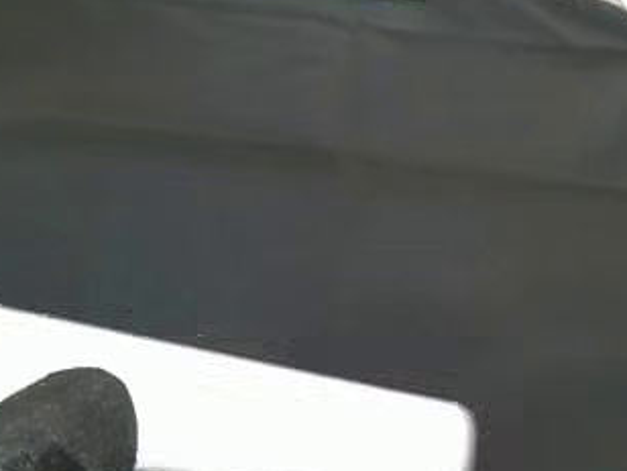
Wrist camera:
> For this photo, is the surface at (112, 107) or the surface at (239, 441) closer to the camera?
The surface at (239, 441)
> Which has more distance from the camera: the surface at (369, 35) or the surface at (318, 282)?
The surface at (369, 35)
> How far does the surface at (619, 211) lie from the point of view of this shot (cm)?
Approximately 36.3 cm
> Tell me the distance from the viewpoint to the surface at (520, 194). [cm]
Approximately 36.3 cm
